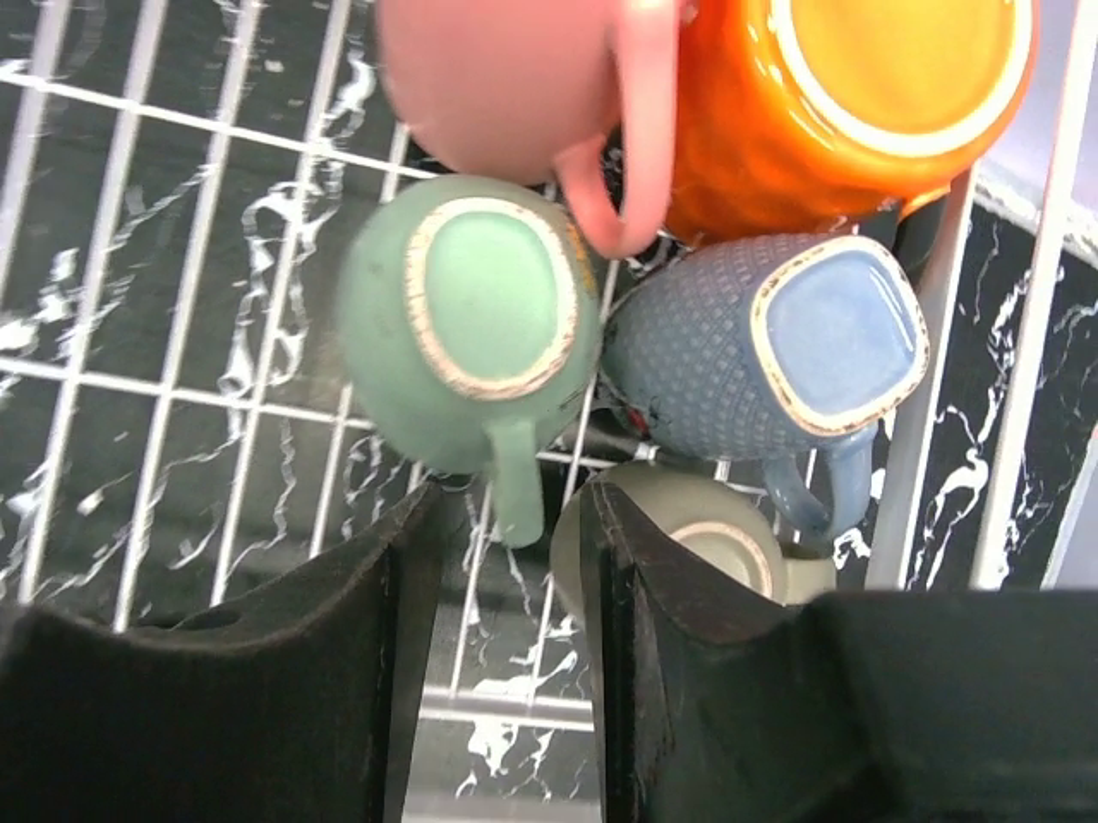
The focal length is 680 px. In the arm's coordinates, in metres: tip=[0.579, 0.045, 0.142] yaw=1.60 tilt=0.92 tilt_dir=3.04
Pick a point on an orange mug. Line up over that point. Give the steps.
Orange mug: pixel (841, 103)
Where the gripper would land: (496, 483)
Offset right in the picture ≈ 0.075 m
Offset up in the picture ≈ 0.090 m
Picture right, in the arm's axes = (cos(yaw), sin(yaw)) = (cos(1.60), sin(1.60)) = (-0.029, 1.000)
Picture up, in the arm's axes = (-sin(yaw), cos(yaw)) = (-1.000, -0.029)
Move = offset right · picture right + offset up · picture up = 0.075 · (-0.029, 1.000) + 0.090 · (-1.000, -0.029) = (-0.092, 0.072) m
Goal = tip + move = (0.579, 0.045) + (-0.092, 0.072) = (0.487, 0.117) m
Length of the move = √((-0.092)² + 0.072²) = 0.117 m
Lined up to begin with (within 0.02 m)? 0.117 ≥ 0.02, so no
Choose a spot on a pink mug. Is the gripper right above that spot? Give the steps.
Pink mug: pixel (498, 76)
Where the gripper would land: (496, 483)
Offset right in the picture ≈ -0.002 m
Offset up in the picture ≈ 0.101 m
Picture right, in the arm's axes = (cos(yaw), sin(yaw)) = (cos(1.60), sin(1.60)) = (-0.029, 1.000)
Picture up, in the arm's axes = (-sin(yaw), cos(yaw)) = (-1.000, -0.029)
Move = offset right · picture right + offset up · picture up = -0.002 · (-0.029, 1.000) + 0.101 · (-1.000, -0.029) = (-0.101, -0.005) m
Goal = tip + move = (0.579, 0.045) + (-0.101, -0.005) = (0.478, 0.040) m
Length of the move = √((-0.101)² + (-0.005)²) = 0.101 m
Lined up (within 0.02 m)? 0.101 ≥ 0.02, so no
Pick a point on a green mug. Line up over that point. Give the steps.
Green mug: pixel (472, 319)
Where the gripper would land: (496, 483)
Offset right in the picture ≈ -0.008 m
Offset up in the picture ≈ 0.040 m
Picture right, in the arm's axes = (cos(yaw), sin(yaw)) = (cos(1.60), sin(1.60)) = (-0.029, 1.000)
Picture up, in the arm's axes = (-sin(yaw), cos(yaw)) = (-1.000, -0.029)
Move = offset right · picture right + offset up · picture up = -0.008 · (-0.029, 1.000) + 0.040 · (-1.000, -0.029) = (-0.040, -0.009) m
Goal = tip + move = (0.579, 0.045) + (-0.040, -0.009) = (0.539, 0.036) m
Length of the move = √((-0.040)² + (-0.009)²) = 0.041 m
Lined up to begin with (within 0.02 m)? 0.041 ≥ 0.02, so no
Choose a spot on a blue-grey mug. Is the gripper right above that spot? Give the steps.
Blue-grey mug: pixel (772, 342)
Where the gripper would land: (496, 483)
Offset right in the picture ≈ 0.057 m
Offset up in the picture ≈ 0.033 m
Picture right, in the arm's axes = (cos(yaw), sin(yaw)) = (cos(1.60), sin(1.60)) = (-0.029, 1.000)
Picture up, in the arm's axes = (-sin(yaw), cos(yaw)) = (-1.000, -0.029)
Move = offset right · picture right + offset up · picture up = 0.057 · (-0.029, 1.000) + 0.033 · (-1.000, -0.029) = (-0.035, 0.056) m
Goal = tip + move = (0.579, 0.045) + (-0.035, 0.056) = (0.544, 0.101) m
Length of the move = √((-0.035)² + 0.056²) = 0.066 m
Lined up (within 0.02 m)? 0.066 ≥ 0.02, so no
